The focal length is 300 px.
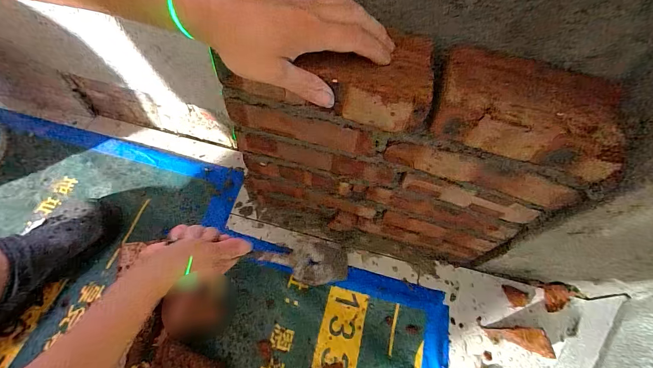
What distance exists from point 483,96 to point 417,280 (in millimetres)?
360

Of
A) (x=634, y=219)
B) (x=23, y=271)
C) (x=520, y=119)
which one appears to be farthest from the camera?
(x=23, y=271)

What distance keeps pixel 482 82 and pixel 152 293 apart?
0.421 metres

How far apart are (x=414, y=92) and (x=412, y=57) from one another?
49mm

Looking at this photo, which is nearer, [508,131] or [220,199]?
[508,131]

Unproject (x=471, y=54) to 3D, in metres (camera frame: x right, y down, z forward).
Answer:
(0.150, -0.134, 0.313)

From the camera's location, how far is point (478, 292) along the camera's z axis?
1.721 feet

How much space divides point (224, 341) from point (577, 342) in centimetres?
55.4

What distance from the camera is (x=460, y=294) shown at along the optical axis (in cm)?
52.4

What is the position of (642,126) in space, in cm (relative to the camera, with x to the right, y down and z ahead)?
(29.0, -5.3, 27.8)

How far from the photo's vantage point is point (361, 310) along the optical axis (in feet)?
1.644

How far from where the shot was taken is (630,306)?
1.456 feet

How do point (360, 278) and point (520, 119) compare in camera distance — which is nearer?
point (520, 119)

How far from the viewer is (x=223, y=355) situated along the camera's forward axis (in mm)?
466

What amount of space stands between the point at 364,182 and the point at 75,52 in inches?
21.05

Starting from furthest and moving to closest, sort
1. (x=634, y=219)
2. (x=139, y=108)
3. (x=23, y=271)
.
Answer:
1. (x=139, y=108)
2. (x=23, y=271)
3. (x=634, y=219)

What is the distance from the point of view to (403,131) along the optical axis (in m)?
0.317

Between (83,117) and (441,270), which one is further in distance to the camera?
(83,117)

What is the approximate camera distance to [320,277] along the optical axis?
0.484 meters

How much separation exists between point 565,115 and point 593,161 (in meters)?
0.050

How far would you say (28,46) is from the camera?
530 millimetres

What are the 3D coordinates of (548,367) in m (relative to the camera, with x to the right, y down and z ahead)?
(0.344, 0.285, 0.471)

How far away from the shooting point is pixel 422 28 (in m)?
0.321
